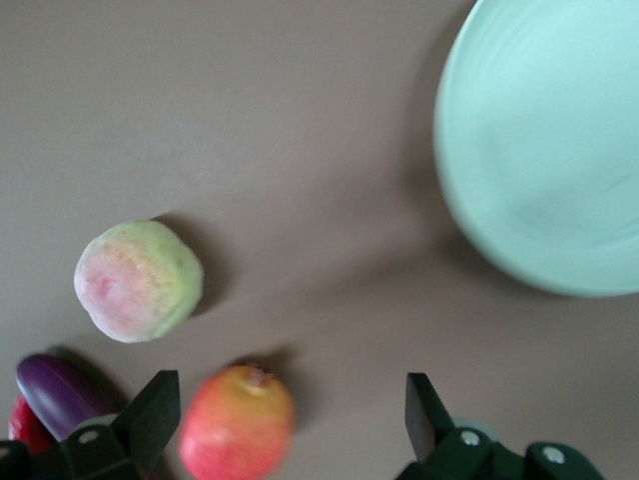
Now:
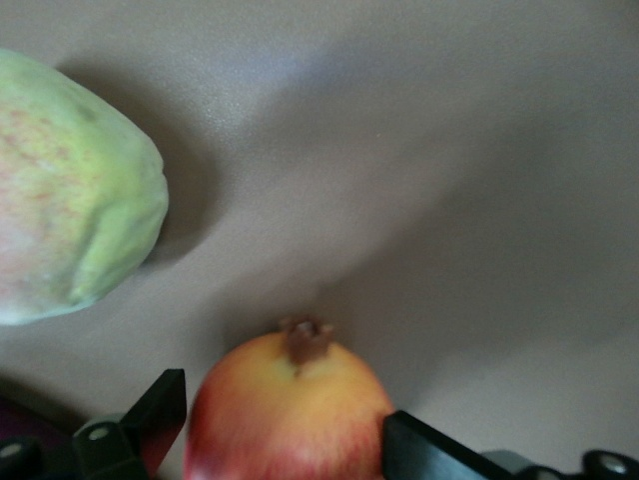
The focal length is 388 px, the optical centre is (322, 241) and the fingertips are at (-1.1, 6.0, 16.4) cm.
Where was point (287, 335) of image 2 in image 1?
[250, 369]
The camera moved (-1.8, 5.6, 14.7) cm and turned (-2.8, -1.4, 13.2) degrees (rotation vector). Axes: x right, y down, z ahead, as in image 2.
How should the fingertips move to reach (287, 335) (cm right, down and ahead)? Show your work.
Match in image 1: (250, 369)
Lens distortion: small, but there's too little parallax to triangulate reliably
Depth by eye ~ 14.4 cm
Right of the camera = (x - centre x) * depth / focal length = (287 - 322) * 14.4 / 388 = -1.3 cm
Down from the camera = (y - centre y) * depth / focal length = (335 - 241) * 14.4 / 388 = 3.5 cm
Offset = (right, down, depth) - fingertips = (-1.3, 3.5, 14.4) - (-1.1, 6.0, 16.4) = (-0.2, -2.5, -2.0) cm
Between the fingers? no
